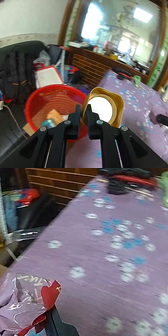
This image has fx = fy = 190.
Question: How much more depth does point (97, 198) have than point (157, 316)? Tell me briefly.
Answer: 10.4 in farther.

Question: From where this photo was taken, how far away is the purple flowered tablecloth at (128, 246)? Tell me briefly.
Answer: 14.9 in, roughly.

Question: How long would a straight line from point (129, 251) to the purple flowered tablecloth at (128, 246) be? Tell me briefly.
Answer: Looks like 0.5 in.

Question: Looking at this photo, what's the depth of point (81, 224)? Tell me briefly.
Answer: It's roughly 17.0 in from the lens.

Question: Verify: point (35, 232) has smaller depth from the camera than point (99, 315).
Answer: Nope.

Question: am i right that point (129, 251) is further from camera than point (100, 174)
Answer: Nope.

